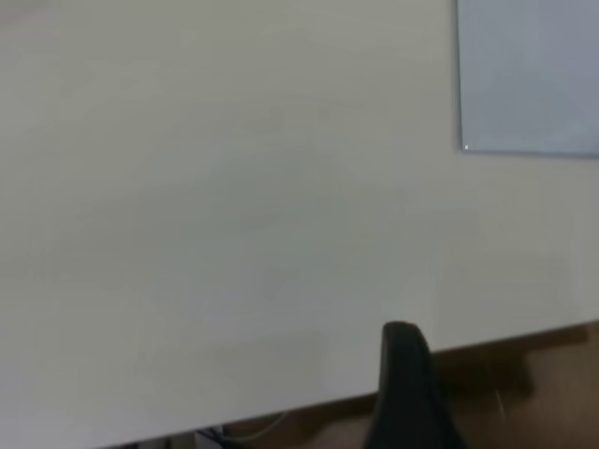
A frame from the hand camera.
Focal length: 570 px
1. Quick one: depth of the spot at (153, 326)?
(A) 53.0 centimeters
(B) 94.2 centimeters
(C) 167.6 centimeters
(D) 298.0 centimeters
A
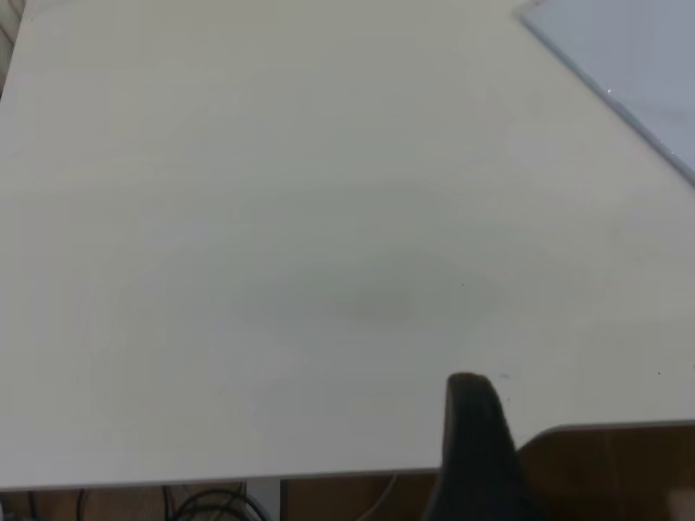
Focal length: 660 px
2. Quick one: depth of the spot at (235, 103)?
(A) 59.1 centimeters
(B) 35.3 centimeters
A
